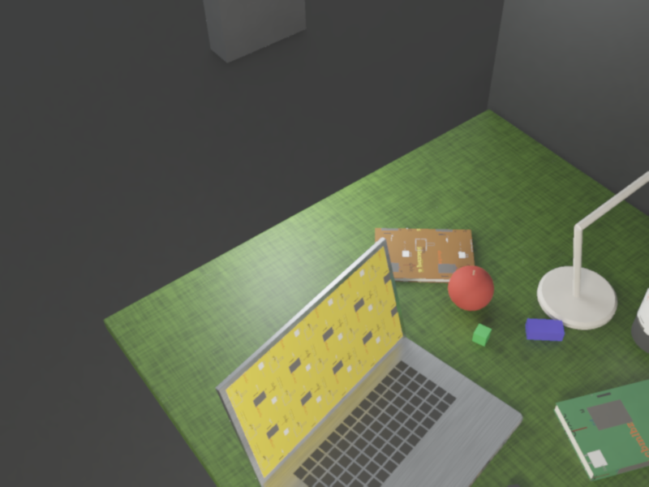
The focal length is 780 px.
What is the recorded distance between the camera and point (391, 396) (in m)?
1.24

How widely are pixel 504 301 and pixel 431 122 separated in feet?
5.94

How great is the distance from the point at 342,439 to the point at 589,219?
0.51m

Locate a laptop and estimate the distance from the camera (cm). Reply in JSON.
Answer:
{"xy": [360, 397], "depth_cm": 123.8}

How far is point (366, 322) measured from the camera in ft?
3.98

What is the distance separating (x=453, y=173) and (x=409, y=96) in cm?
166.7

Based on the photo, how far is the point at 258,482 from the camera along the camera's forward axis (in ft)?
3.75

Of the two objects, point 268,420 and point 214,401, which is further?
point 214,401

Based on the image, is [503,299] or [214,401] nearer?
[214,401]

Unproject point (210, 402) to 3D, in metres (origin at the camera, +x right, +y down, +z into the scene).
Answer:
(-0.184, 0.256, 1.253)

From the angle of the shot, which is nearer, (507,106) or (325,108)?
(507,106)

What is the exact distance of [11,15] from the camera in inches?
146.31

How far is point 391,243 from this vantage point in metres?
1.46

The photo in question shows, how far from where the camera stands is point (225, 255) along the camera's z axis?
57.75 inches

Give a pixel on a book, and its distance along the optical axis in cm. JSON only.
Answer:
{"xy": [427, 252], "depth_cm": 144.4}

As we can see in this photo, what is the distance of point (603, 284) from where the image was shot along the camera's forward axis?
1373 millimetres

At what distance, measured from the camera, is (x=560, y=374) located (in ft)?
4.17

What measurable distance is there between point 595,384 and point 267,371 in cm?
55.3

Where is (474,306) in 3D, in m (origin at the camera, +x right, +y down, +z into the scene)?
(0.257, 0.108, 1.327)
